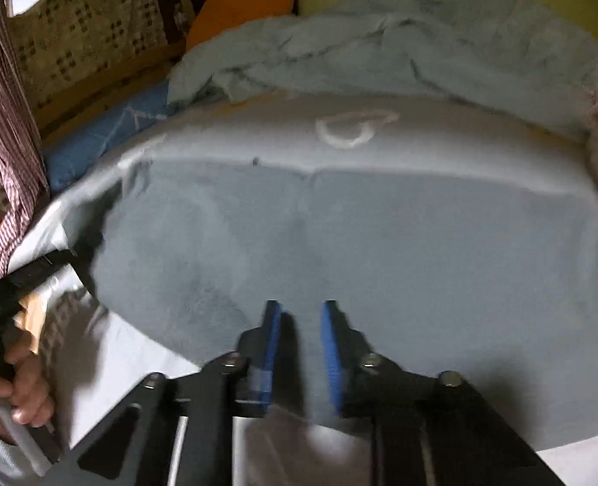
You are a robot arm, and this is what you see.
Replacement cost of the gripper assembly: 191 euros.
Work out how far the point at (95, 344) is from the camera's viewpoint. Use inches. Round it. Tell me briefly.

About 6 inches from the camera.

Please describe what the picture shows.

The picture shows an open black gripper in front of a grey cloth spread over a pale surface, with a hand holding a dark device at the left and crumpled fabric in the background.

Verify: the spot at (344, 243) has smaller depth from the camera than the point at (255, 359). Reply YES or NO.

NO

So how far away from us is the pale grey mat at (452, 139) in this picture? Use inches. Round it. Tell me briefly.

Its depth is about 11 inches.

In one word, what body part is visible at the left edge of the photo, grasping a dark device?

Hand

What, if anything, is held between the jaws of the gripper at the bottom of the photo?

Nothing is held.

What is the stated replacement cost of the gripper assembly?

The stated replacement cost is 191 euros.

